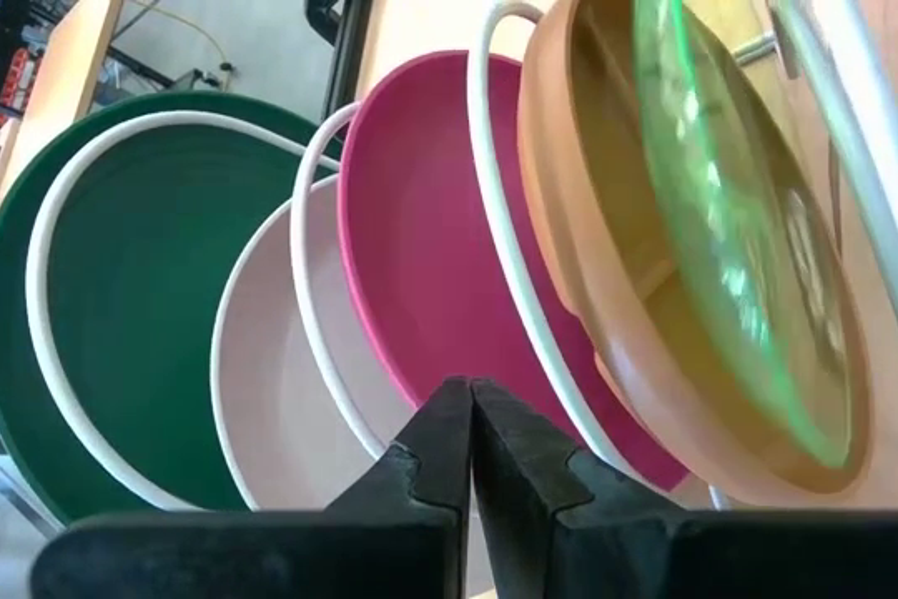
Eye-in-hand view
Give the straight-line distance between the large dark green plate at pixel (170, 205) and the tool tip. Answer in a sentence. Measured from the fingertips, the large dark green plate is 18.1cm away.
